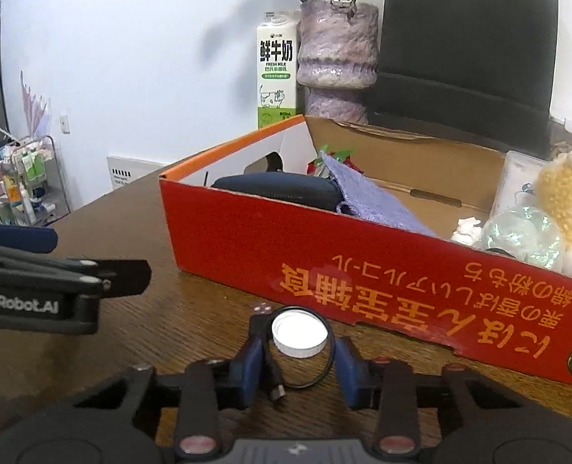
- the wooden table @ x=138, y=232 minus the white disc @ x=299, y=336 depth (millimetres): 124
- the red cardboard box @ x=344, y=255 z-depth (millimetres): 164
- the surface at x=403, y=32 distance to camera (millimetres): 409
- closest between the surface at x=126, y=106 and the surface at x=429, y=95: surface at x=429, y=95
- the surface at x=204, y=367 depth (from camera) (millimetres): 88
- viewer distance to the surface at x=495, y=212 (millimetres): 264
